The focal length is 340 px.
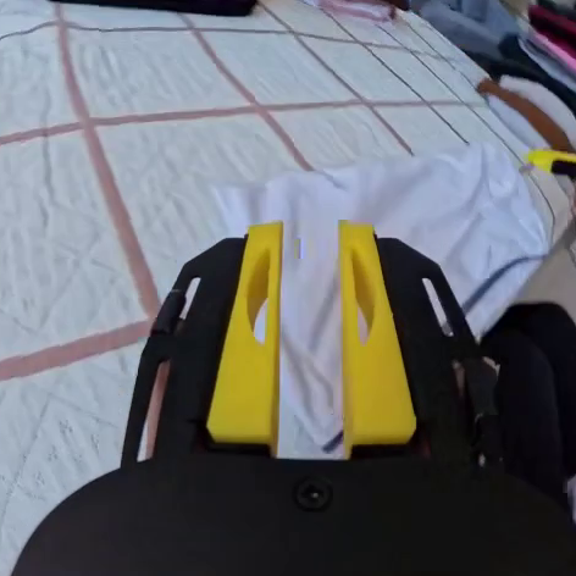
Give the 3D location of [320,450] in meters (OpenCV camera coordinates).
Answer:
(0.024, 0.127, 0.252)

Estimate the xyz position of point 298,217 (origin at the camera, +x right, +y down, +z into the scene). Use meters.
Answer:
(0.009, -0.063, 0.304)

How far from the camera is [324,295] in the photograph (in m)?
0.28

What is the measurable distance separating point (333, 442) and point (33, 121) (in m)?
0.39

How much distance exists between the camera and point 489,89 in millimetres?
716

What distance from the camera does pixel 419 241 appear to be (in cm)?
35.7

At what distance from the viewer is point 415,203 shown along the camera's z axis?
0.38 metres

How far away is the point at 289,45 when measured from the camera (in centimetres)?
46.9

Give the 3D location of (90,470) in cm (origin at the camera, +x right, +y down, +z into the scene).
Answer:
(-11.7, 11.3, 17.3)

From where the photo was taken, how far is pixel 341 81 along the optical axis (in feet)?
1.54

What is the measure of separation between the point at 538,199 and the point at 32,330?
0.82 metres

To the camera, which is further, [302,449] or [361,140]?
[361,140]

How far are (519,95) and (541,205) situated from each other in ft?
1.11

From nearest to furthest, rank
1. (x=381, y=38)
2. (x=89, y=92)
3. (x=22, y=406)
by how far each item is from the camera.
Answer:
(x=22, y=406), (x=89, y=92), (x=381, y=38)

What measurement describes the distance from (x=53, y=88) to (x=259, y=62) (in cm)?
27.9

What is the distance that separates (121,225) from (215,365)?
0.20m

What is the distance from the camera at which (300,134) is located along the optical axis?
14.34 inches

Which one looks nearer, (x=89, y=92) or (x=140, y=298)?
(x=140, y=298)

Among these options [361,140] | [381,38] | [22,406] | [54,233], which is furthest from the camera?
[381,38]

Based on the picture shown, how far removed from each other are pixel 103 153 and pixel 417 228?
0.33m

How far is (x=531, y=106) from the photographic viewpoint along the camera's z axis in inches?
25.47

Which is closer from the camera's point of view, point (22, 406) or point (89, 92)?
point (22, 406)

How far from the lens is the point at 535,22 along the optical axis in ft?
1.69
